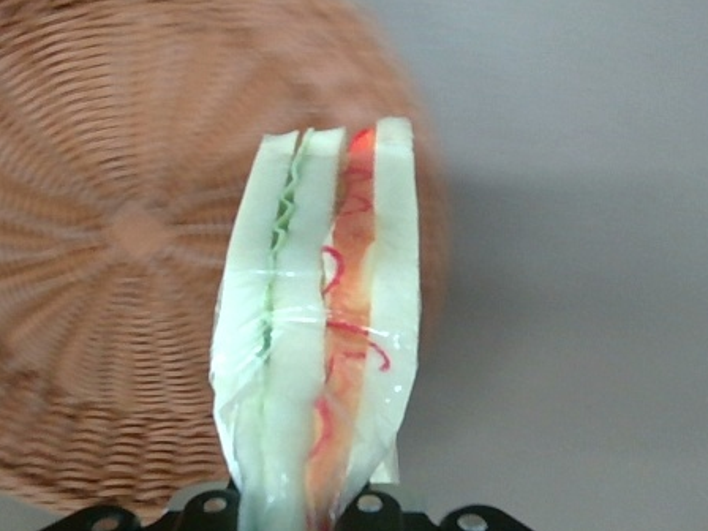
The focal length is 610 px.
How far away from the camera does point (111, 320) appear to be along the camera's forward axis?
330 mm

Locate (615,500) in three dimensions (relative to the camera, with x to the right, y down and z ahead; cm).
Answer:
(15.4, 13.8, 36.0)

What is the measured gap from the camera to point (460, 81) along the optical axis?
29.9 centimetres

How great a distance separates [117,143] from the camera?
305mm

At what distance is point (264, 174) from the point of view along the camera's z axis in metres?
0.156

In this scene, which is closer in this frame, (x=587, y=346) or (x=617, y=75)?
(x=617, y=75)

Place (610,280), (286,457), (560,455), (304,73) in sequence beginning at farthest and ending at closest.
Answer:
(560,455) → (610,280) → (304,73) → (286,457)

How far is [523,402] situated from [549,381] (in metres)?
0.018

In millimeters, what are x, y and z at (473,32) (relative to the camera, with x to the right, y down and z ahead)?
(57, -112, 293)

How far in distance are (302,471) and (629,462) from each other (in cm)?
29.7

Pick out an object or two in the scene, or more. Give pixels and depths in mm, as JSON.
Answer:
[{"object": "basket", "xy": [54, 250], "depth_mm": 321}, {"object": "sandwich", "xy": [320, 345], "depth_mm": 129}]

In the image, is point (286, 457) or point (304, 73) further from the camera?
point (304, 73)

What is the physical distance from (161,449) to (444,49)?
0.834 ft

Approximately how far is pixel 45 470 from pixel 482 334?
240 millimetres

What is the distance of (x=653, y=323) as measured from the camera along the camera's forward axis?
1.078ft

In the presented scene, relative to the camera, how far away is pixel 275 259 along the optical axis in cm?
13.8

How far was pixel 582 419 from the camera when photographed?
0.346 m

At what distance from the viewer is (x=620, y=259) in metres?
0.320
